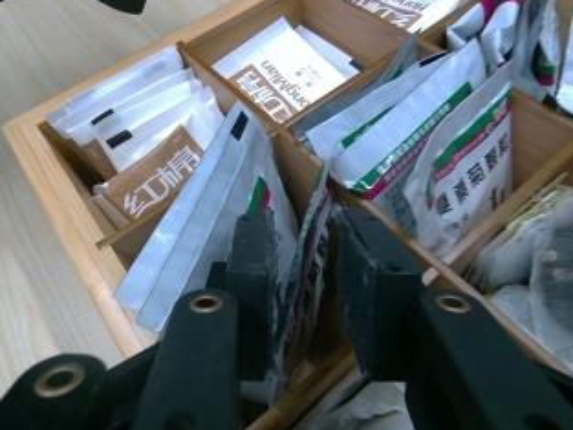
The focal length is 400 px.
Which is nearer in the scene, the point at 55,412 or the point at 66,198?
the point at 55,412

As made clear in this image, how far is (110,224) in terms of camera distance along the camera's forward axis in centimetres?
16.0

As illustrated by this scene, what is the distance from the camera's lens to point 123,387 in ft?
0.200

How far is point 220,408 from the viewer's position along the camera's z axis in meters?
0.048

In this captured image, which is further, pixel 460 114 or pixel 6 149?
pixel 6 149

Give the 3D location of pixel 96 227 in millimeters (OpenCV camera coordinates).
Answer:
(-61, 4, 124)

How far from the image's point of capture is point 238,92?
0.495 feet

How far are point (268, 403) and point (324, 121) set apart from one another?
0.289ft

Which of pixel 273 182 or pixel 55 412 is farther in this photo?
pixel 273 182

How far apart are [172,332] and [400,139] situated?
0.091 metres

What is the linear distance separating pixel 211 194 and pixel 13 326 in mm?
147

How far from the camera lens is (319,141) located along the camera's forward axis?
13.0cm

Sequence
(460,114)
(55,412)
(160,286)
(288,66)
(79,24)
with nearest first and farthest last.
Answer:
(55,412), (160,286), (460,114), (288,66), (79,24)

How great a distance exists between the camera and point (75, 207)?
12.9 centimetres

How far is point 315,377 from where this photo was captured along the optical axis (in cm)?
8.5

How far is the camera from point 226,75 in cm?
18.4

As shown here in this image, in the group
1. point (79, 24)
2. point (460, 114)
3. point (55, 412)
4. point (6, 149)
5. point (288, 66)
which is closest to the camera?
point (55, 412)

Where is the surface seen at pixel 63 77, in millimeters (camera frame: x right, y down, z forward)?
(-164, -101, 284)

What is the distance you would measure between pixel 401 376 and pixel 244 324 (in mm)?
32

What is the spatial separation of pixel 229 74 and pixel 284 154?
0.067 metres

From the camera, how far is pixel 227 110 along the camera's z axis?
6.48 inches

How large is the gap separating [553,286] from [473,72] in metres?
0.074

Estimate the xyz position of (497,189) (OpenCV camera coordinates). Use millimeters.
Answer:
(75, -9, 144)
